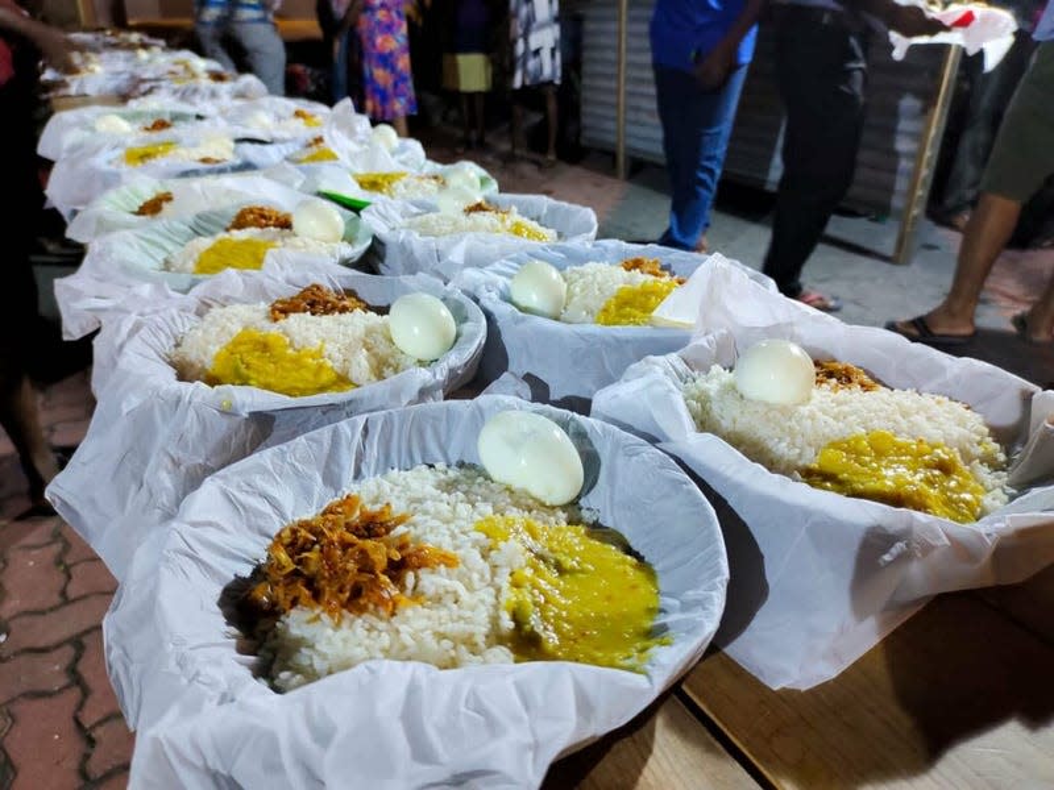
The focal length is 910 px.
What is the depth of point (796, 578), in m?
0.975
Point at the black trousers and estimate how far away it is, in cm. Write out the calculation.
Pixel: (814, 129)
Edges: (793, 295), (828, 13)
Span in pixels = √((828 − 793)² + (295 − 13)²) = 284 px
Real span ≈ 84.8 cm
Distance from the camera = focal length × real span ÷ span in pixels = 910 × 84.8 ÷ 284 = 271.7 cm
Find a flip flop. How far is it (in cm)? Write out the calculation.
Pixel: (926, 332)
Edges: (886, 324), (969, 341)
Span in pixels = √((969 − 886)² + (341 − 324)²) = 85 px
Real span ≈ 24.9 cm
Distance from the camera = focal length × real span ÷ span in pixels = 910 × 24.9 ÷ 85 = 266.6 cm
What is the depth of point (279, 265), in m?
1.635
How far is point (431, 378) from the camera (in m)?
1.264
